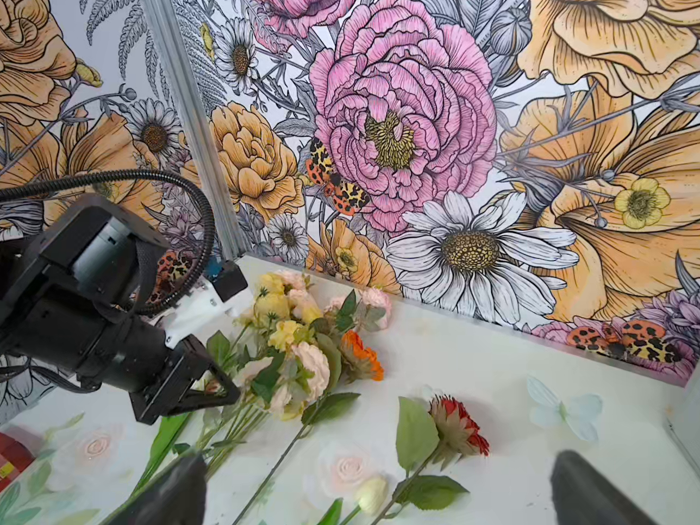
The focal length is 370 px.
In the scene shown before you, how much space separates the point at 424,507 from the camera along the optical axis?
402mm

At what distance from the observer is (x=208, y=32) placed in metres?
0.725

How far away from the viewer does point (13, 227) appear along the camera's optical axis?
0.633 m

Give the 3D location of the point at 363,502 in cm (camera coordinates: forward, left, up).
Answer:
(42.6, -1.8, -26.0)

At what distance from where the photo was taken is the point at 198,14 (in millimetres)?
715

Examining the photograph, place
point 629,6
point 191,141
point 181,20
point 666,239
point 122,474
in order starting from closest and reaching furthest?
point 629,6, point 666,239, point 122,474, point 181,20, point 191,141

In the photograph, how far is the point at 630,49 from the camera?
0.396 m

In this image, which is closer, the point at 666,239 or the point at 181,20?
the point at 666,239

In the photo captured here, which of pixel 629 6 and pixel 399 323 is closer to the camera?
pixel 629 6

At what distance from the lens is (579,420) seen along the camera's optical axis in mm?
479

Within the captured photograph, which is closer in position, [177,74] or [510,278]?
[510,278]

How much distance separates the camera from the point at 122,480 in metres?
0.505

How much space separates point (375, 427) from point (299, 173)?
49.2cm

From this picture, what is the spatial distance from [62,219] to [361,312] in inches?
18.48

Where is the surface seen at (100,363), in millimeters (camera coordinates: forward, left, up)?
(320, 204, -78)

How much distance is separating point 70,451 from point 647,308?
867mm

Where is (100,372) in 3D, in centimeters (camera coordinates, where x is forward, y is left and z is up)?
(32.5, 20.7, -8.6)

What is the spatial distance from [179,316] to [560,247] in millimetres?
534

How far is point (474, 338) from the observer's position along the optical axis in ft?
2.032

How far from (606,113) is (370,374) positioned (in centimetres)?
46.5

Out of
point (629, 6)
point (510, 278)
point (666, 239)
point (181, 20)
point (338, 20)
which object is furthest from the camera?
point (181, 20)

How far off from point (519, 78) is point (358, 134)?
279mm

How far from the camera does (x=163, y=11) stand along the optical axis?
0.736 meters
